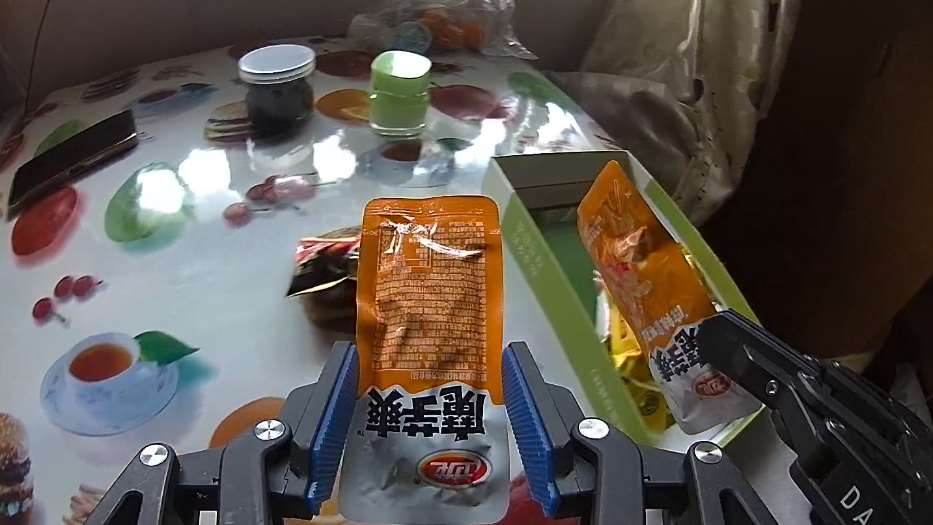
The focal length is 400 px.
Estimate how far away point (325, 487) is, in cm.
7.3
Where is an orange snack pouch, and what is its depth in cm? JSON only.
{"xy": [430, 296], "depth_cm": 13.6}
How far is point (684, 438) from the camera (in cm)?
19.3
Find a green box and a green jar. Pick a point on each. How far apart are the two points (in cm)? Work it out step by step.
Green box: pixel (534, 264), depth ≈ 24.7 cm
Green jar: pixel (400, 94), depth ≈ 31.8 cm
Offset across the image ≈ 16.5 cm
Depth offset = 31.8 − 24.7 = 7.1 cm
Total distance = √(offset across the image² + depth offset²) = √(16.5² + 7.1²) = 18.0 cm
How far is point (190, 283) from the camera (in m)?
0.223
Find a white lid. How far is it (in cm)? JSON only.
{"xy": [277, 60], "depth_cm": 30.9}
